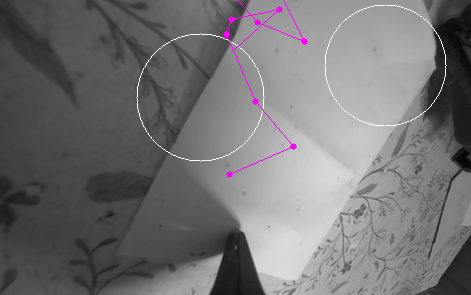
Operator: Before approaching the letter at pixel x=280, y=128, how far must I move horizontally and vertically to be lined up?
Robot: Correction is 24 millimetres right and 58 millimetres up.
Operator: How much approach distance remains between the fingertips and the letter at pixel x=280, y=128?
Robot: Still 18 millimetres.
